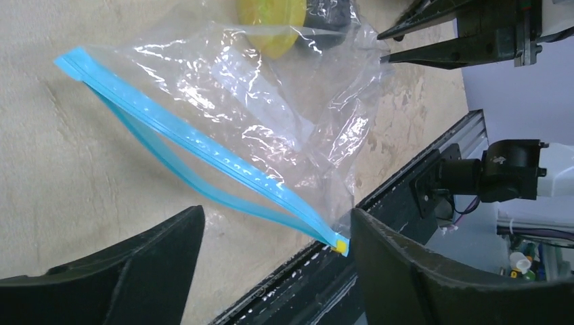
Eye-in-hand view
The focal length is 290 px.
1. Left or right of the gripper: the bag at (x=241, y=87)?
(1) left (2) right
1
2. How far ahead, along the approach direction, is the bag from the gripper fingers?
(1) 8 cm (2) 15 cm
2
